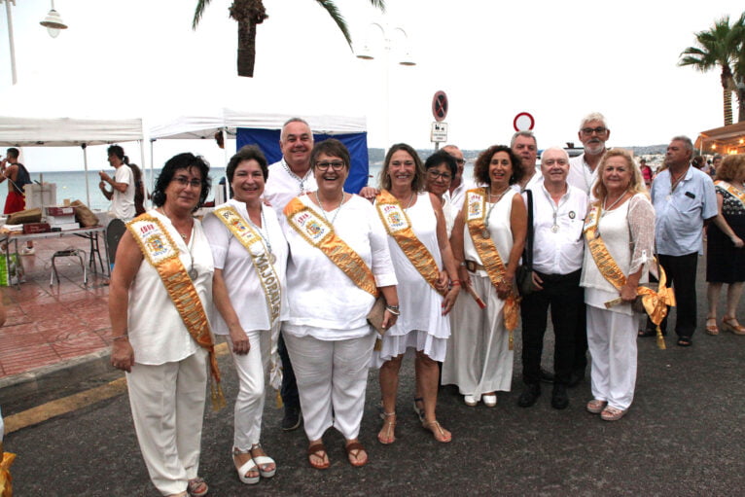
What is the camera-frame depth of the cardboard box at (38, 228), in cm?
713.3
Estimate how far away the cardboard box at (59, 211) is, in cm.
731.6
